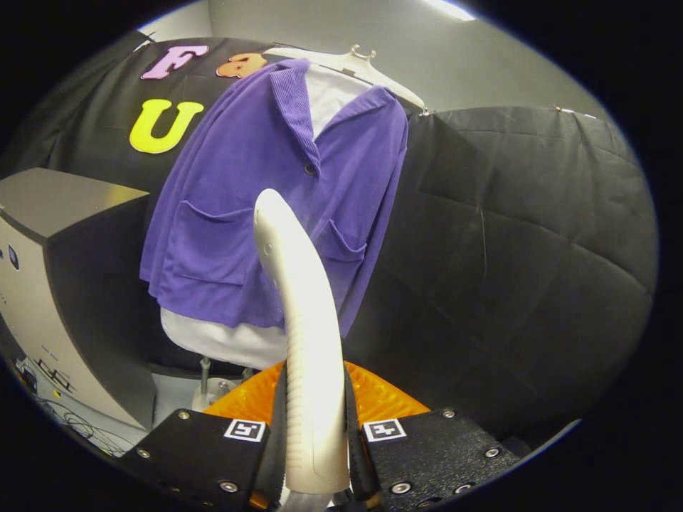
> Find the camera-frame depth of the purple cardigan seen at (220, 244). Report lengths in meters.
Approximately 0.220 m.
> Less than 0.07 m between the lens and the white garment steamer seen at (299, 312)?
No.
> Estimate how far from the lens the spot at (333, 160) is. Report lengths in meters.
Approximately 0.227 m.
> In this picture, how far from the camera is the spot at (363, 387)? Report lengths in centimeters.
Approximately 10.3 cm.
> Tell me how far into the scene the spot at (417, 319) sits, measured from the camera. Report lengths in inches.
Approximately 25.6 in.
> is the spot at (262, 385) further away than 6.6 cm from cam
Yes.
